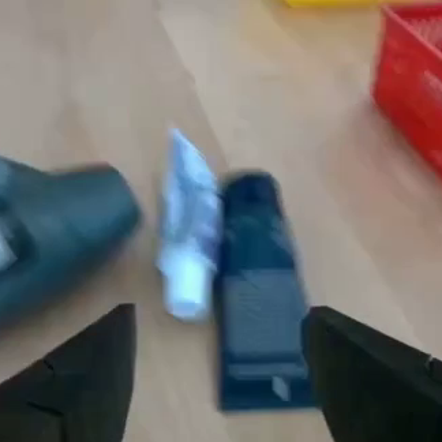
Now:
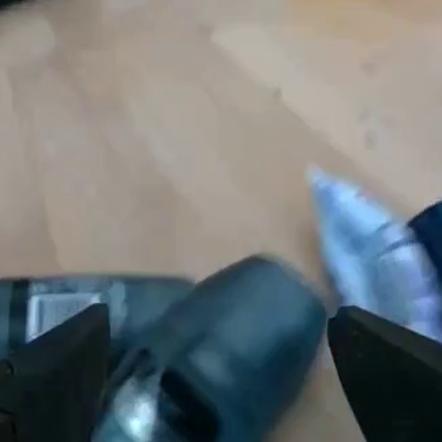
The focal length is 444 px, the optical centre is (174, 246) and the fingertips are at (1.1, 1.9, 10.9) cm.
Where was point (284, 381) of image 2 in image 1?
[96, 250]
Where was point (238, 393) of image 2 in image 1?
[62, 247]
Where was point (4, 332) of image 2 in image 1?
out of view
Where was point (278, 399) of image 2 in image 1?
[85, 261]
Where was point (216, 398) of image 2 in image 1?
[43, 242]
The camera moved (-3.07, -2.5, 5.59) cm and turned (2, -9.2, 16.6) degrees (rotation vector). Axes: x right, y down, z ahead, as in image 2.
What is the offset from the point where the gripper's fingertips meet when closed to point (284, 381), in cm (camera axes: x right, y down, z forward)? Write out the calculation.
Match in image 1: (96, 250)
Lens distortion: small
Without the rotation = (96, 250) rotated by (-2, 9.2, -16.6) degrees = (174, 277)
Disparity in x = 174 − 284 = -110 px
Pixels from centre = 174 − 174 = 0 px
Depth = (focal length × move right − pixels from centre × move ahead) ÷ disparity = (444 × (-3.07) − 0 × 5.59) ÷ (-110) = (-1363.08 − 0) ÷ (-110) = -1363.08 ÷ (-110) = 12.4 cm
Right of the camera = (x − centre x) × depth ÷ focal length = (284 − 174) × 12.4 ÷ 444 = 3.1 cm
Down from the camera = (y − centre y) × depth ÷ focal length = (381 − 246) × 12.4 ÷ 444 = 3.8 cm
From the fingertips = (right, down, depth) − fingertips = (3.1, 3.8, 12.4) − (1.1, 1.9, 10.9) = (2.0, 1.9, 1.5) cm
Between the fingers? no
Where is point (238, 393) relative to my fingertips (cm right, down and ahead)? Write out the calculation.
Match in image 1: (62, 247)
Lens distortion: small
Without the rotation = (62, 247) rotated by (-2, 9.2, -16.6) degrees = (141, 283)
Disparity in y = 283 − 393 = -110 px
Pixels from centre = 283 − 246 = 37 px
Depth = (focal length × move down − pixels from centre × move ahead) ÷ disparity = (444 × (-2.5) − 37 × 5.59) ÷ (-110) = (-1110 − 206.83) ÷ (-110) = -1316.83 ÷ (-110) = 12.0 cm
Right of the camera = (x − centre x) × depth ÷ focal length = (238 − 174) × 12.0 ÷ 444 = 1.7 cm
Down from the camera = (y − centre y) × depth ÷ focal length = (393 − 246) × 12.0 ÷ 444 = 4.0 cm
From the fingertips = (right, down, depth) − fingertips = (1.7, 4.0, 12.0) − (1.1, 1.9, 10.9) = (0.6, 2.1, 1.1) cm
Between the fingers? no
